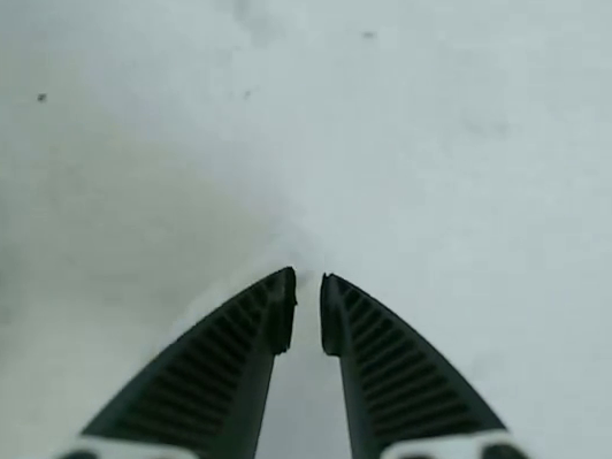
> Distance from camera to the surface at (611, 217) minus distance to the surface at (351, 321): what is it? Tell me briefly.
Close to 1.3 in.
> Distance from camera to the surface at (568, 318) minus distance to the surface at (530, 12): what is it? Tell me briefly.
Close to 1.1 in.
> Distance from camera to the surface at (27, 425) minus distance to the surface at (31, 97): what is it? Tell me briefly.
Close to 1.4 in.
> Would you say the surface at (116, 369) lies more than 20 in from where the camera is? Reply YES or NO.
NO
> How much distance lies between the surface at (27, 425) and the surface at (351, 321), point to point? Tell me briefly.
Best guess: 5.1 in.
